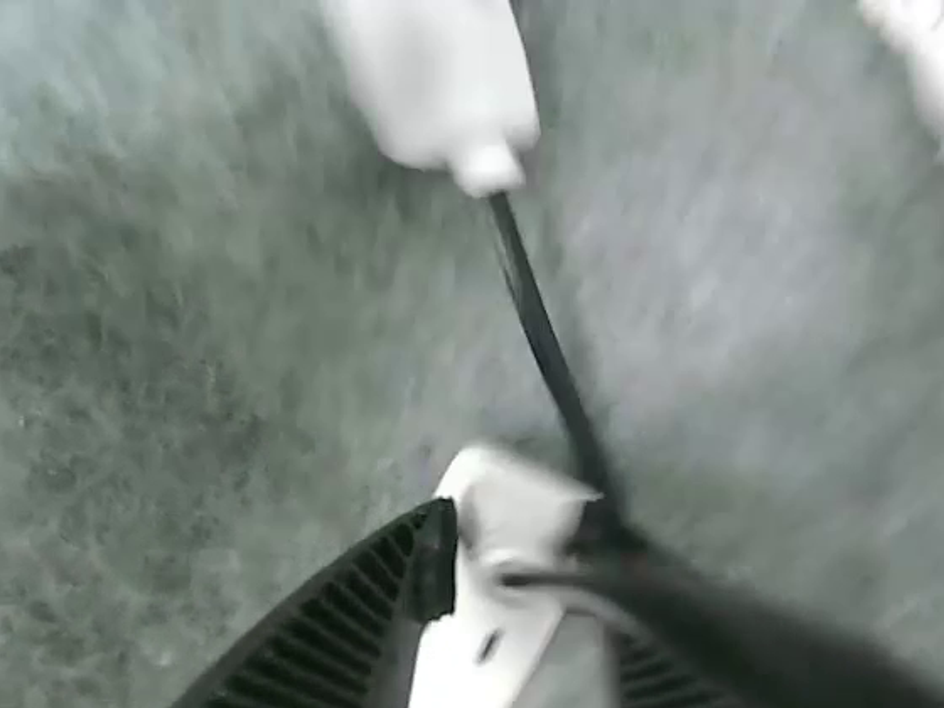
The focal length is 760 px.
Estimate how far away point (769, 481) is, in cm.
15.4
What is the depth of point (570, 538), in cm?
14.7
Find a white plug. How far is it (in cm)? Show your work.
Pixel: (439, 76)
Endpoints: (361, 110), (526, 63)
Size in the image = √((526 - 361)² + (110 - 63)²) = 172 px
Physical size ≈ 3.3 cm
Distance = focal length × physical size / size in the image = 760 × 3.3 / 172 = 14.6 cm
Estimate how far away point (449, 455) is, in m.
0.15
